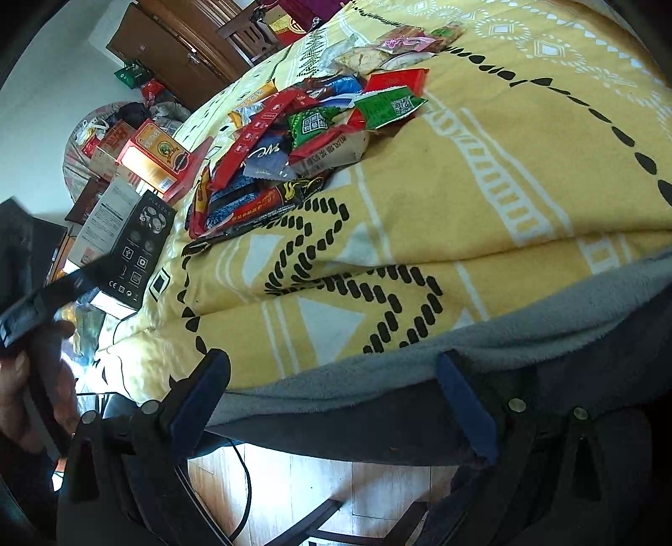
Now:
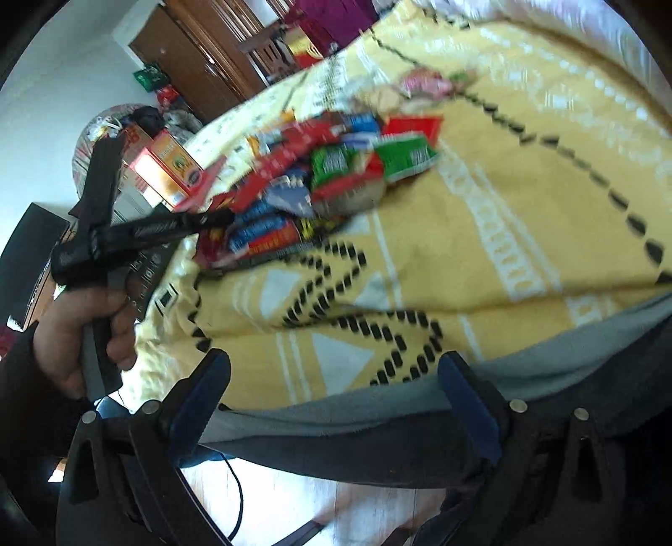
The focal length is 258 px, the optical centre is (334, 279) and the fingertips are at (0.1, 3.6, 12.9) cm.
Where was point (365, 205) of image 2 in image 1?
[347, 159]
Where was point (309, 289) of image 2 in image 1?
[289, 250]
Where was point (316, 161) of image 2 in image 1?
[295, 125]
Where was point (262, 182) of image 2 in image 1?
[240, 153]
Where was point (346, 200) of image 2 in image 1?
[326, 156]
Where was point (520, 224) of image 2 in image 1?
[516, 162]
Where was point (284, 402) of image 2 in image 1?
[273, 377]
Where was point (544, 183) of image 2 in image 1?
[539, 120]
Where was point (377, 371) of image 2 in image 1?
[370, 335]
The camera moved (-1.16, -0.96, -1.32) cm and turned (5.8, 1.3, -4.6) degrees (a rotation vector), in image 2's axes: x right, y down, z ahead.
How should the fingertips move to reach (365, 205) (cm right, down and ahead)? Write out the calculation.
Same point in image 1: (347, 159)
Lens distortion: small
With the camera's turn undone = (347, 159) rotated by (-5.8, -1.3, 4.6) degrees = (349, 191)
Parallax in x = 349 − 365 = -16 px
Pixels from centre = 349 − 334 = 15 px
Depth = (focal length × move right − pixels from centre × move ahead) / parallax = (258 × (-1.16) − 15 × (-1.32)) / (-16) = (-299.28 − (-19.8)) / (-16) = -279.48 / (-16) = 17.5 cm
Right of the camera ≈ 2.1 cm
Down from the camera ≈ -5.2 cm
Offset = (right, down, depth) − fingertips = (2.1, -5.2, 17.5) − (0.1, 3.6, 12.9) = (2.0, -8.8, 4.6) cm
Between the fingers? no
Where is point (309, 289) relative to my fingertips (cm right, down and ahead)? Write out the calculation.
Same point in image 1: (289, 250)
Lens distortion: small
With the camera's turn undone = (289, 250) rotated by (-5.8, -1.3, 4.6) degrees = (285, 272)
Parallax in x = 285 − 309 = -24 px
Pixels from centre = 285 − 334 = -49 px
Depth = (focal length × move right − pixels from centre × move ahead) / parallax = (258 × (-1.16) − (-49) × (-1.32)) / (-24) = (-299.28 − 64.68) / (-24) = -363.96 / (-24) = 15.2 cm
Right of the camera = (x − centre x) × depth / focal length = (309 − 334) × 15.2 / 258 = -1.5 cm
Down from the camera = (y − centre y) × depth / focal length = (289 − 279) × 15.2 / 258 = 0.6 cm
Offset = (right, down, depth) − fingertips = (-1.5, 0.6, 15.2) − (0.1, 3.6, 12.9) = (-1.6, -3.0, 2.3) cm
Between the fingers? no
